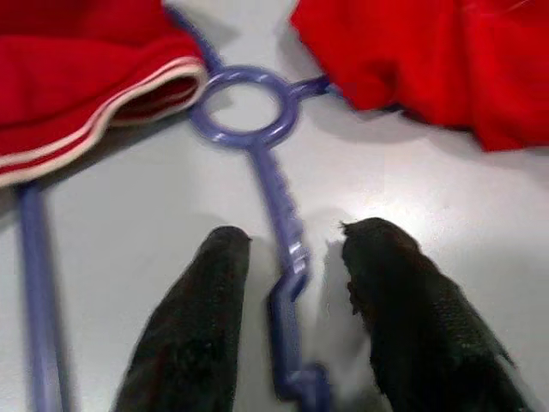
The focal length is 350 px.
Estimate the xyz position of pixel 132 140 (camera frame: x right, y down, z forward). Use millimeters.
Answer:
(-56, -24, 135)

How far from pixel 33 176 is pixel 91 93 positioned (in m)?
0.033

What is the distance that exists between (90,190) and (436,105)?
0.133m

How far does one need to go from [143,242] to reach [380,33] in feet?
0.370

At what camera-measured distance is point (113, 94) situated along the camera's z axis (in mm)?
114

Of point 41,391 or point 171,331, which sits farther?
point 41,391

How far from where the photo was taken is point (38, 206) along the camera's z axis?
0.114 m

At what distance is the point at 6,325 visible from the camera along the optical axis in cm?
10.0

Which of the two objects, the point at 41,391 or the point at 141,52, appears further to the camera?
the point at 141,52

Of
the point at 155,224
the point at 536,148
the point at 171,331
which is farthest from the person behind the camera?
the point at 536,148

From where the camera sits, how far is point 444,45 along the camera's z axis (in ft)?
0.435

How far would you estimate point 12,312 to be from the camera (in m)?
0.102

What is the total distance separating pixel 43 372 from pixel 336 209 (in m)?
0.102

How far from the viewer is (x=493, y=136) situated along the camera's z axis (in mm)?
136

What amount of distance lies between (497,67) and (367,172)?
63mm

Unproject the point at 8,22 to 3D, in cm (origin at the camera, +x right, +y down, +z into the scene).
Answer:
(-9.4, -6.2, 12.1)

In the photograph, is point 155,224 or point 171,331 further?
point 155,224

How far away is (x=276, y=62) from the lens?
0.548ft

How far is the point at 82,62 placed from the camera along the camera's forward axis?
4.44 inches

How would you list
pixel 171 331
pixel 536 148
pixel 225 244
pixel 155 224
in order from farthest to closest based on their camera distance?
pixel 536 148, pixel 155 224, pixel 225 244, pixel 171 331

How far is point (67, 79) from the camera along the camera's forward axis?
0.365 feet

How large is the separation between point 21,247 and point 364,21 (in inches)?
5.73

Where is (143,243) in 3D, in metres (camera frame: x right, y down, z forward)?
(-0.044, 0.014, 0.115)
